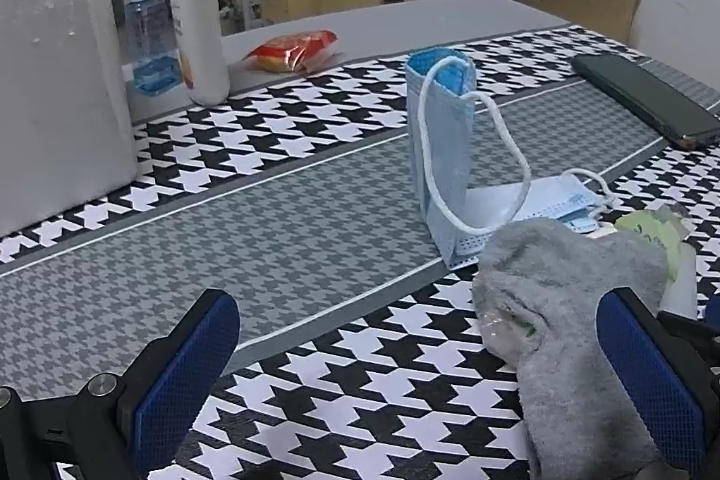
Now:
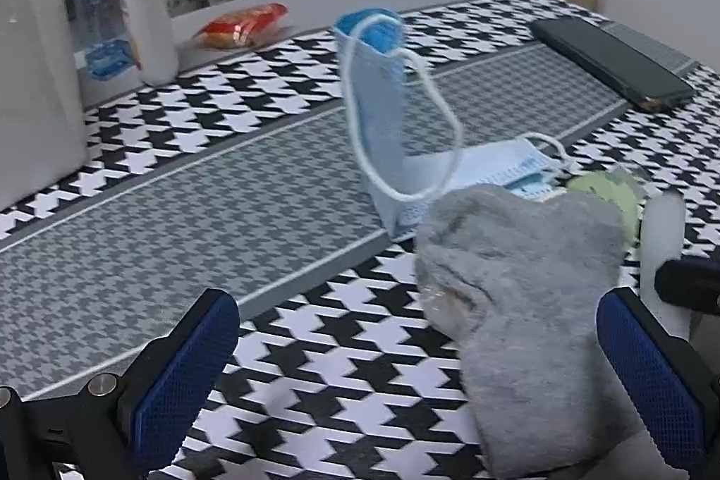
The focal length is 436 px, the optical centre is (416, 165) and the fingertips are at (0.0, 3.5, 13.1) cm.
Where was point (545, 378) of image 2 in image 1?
[592, 399]
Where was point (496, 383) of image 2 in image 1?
[551, 402]
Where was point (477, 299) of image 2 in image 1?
[537, 324]
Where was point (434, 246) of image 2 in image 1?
[497, 273]
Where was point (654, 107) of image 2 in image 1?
[690, 144]
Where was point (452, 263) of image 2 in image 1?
[514, 290]
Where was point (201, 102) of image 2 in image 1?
[254, 125]
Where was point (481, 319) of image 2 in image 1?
[539, 343]
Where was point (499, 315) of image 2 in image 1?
[556, 340]
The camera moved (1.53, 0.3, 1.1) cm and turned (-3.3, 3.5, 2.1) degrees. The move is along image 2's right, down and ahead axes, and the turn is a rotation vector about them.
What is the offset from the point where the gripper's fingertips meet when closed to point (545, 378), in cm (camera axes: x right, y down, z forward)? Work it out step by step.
Match in image 1: (592, 399)
Lens distortion: too large to triangulate
Depth by eye ≈ 11.8 cm
Right of the camera ≈ 4.0 cm
Down from the camera ≈ 6.5 cm
From the fingertips = (right, down, depth) - fingertips = (4.0, 6.5, 11.8) - (0.0, 3.5, 13.1) = (4.0, 3.0, -1.3) cm
Between the fingers? no
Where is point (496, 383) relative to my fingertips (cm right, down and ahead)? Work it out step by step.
Match in image 1: (551, 402)
Lens distortion: too large to triangulate
Depth by eye ≈ 11.7 cm
Right of the camera ≈ 2.4 cm
Down from the camera ≈ 6.5 cm
From the fingertips = (right, down, depth) - fingertips = (2.4, 6.5, 11.7) - (0.0, 3.5, 13.1) = (2.4, 3.0, -1.4) cm
Between the fingers? no
